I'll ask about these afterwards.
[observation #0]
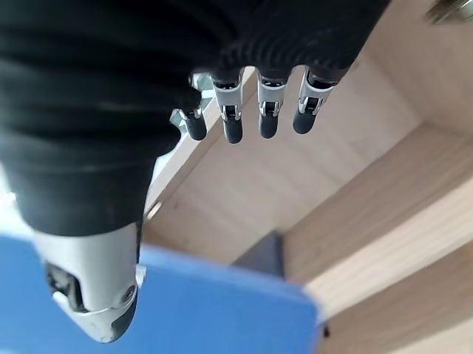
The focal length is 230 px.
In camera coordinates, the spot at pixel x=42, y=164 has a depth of 5 cm.
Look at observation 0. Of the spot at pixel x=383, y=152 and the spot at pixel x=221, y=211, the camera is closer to the spot at pixel x=383, y=152.
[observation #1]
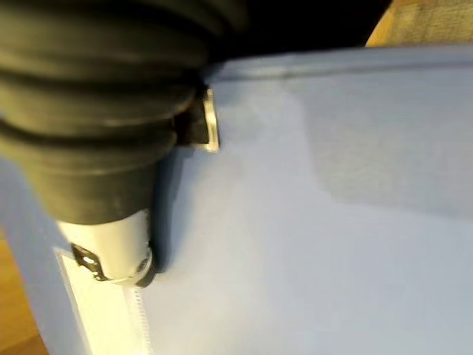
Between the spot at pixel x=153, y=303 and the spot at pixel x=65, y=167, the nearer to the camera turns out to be the spot at pixel x=65, y=167.
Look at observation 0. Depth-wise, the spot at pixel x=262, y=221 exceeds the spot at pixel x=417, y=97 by 30 cm.
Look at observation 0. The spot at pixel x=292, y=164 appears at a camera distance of 67 cm.
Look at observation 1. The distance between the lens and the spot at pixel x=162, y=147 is 7 cm.
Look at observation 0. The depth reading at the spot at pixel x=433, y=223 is 40 cm.
